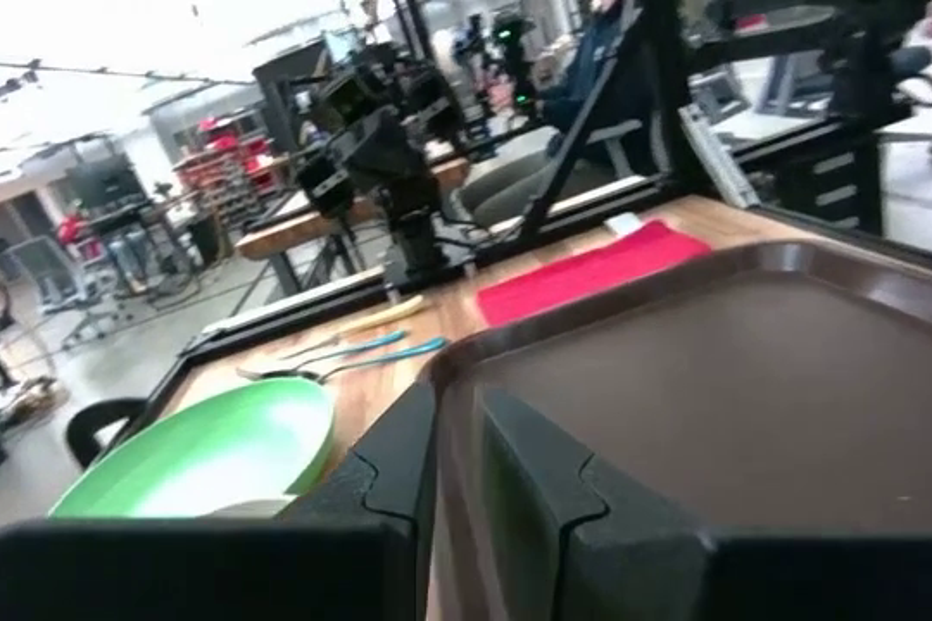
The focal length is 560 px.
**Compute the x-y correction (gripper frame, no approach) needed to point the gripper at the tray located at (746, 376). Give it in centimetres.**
Right 22 centimetres / down 11 centimetres.

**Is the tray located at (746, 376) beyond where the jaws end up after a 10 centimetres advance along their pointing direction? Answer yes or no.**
Yes.

